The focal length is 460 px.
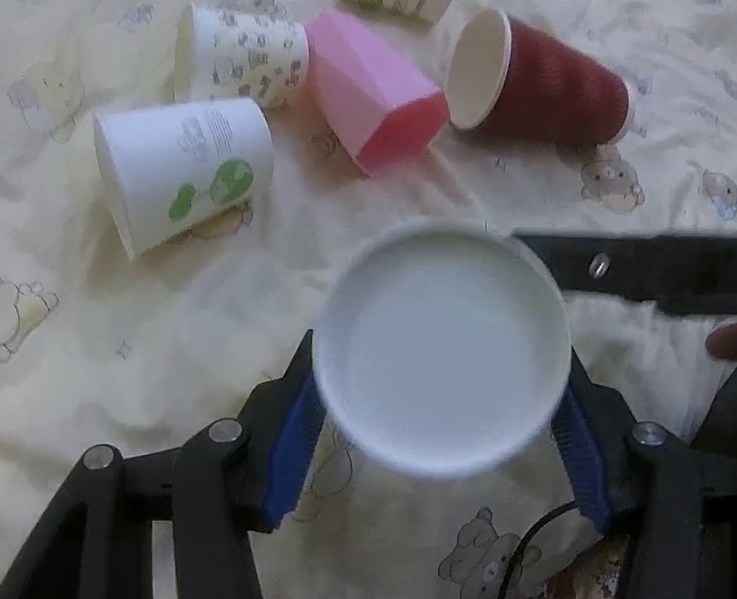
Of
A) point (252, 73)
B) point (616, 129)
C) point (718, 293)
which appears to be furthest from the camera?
point (616, 129)

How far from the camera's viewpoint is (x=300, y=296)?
220 mm

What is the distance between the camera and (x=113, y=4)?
25.4 cm

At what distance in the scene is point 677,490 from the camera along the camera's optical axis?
0.191ft

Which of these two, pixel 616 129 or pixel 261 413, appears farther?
pixel 616 129

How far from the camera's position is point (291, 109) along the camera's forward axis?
0.260 m

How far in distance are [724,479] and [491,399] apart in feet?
0.170

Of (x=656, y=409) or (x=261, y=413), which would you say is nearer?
(x=261, y=413)

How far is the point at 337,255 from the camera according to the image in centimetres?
23.5

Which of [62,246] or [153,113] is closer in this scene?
[153,113]

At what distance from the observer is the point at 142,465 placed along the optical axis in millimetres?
80

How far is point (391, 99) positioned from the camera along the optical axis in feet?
0.696

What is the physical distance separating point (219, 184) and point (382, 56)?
115 millimetres

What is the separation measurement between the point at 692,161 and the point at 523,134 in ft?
0.630

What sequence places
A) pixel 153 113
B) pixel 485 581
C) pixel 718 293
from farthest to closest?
pixel 485 581, pixel 153 113, pixel 718 293

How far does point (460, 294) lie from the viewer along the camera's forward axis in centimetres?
9.5

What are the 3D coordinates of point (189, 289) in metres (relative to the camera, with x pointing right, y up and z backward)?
(-0.087, 0.002, -0.209)

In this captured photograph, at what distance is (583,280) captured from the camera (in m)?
0.116

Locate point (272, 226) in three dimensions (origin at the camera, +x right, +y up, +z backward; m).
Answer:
(-0.052, 0.037, -0.237)

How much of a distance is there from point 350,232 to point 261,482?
0.588ft

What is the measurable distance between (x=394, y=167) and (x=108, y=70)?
0.212 metres

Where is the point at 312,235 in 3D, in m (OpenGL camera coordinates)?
(-0.030, 0.033, -0.239)

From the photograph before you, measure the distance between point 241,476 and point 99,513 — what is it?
0.029 meters
